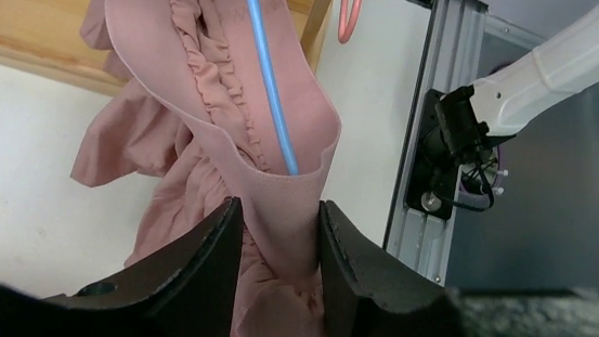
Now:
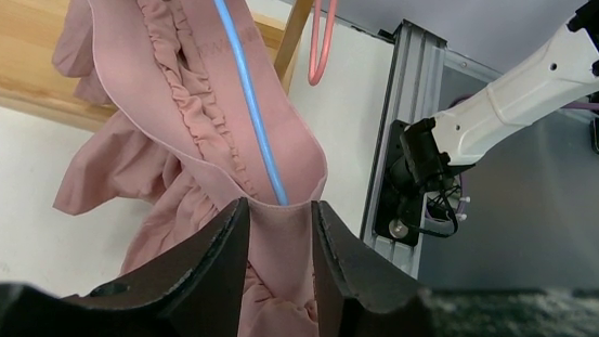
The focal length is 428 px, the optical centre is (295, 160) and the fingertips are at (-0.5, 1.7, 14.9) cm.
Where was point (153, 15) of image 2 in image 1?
out of view
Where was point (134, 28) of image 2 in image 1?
out of view
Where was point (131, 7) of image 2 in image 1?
out of view
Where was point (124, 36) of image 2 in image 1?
out of view
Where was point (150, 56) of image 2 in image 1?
[167, 20]
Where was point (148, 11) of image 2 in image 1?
out of view
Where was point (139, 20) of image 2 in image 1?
out of view
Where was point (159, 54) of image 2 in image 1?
[177, 18]
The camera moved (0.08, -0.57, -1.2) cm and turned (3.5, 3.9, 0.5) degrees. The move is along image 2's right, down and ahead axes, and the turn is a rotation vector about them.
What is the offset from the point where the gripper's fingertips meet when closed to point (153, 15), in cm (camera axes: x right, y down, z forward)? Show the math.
Match in image 1: out of view, so can't triangulate
Depth by eye ~ 24.0 cm
Right of the camera ~ -8.1 cm
Down from the camera ~ -8.2 cm
Offset = (right, down, depth) - fingertips = (-8.1, -8.2, 24.0) - (-0.5, 1.7, 14.9) = (-7.6, -9.9, 9.1) cm
Would closing now pinch that exact spot? no
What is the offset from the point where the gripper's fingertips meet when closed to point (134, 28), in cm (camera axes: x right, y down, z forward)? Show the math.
Match in image 1: out of view, so can't triangulate
Depth by eye ~ 23.5 cm
Right of the camera = (x - centre x) * depth / focal length = (134 - 295) * 23.5 / 428 = -8.8 cm
Down from the camera = (y - centre y) * depth / focal length = (28 - 160) * 23.5 / 428 = -7.2 cm
Offset = (right, down, depth) - fingertips = (-8.8, -7.2, 23.5) - (-0.5, 1.7, 14.9) = (-8.3, -8.9, 8.6) cm
Would closing now pinch that exact spot? no
